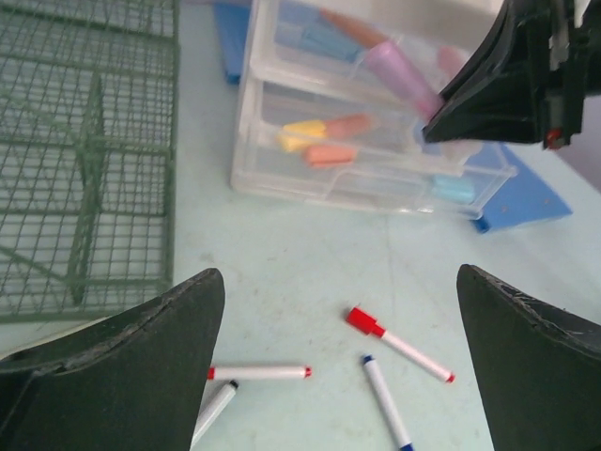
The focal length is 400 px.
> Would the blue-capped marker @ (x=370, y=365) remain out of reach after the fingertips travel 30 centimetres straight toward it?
no
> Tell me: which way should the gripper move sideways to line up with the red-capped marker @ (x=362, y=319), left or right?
right
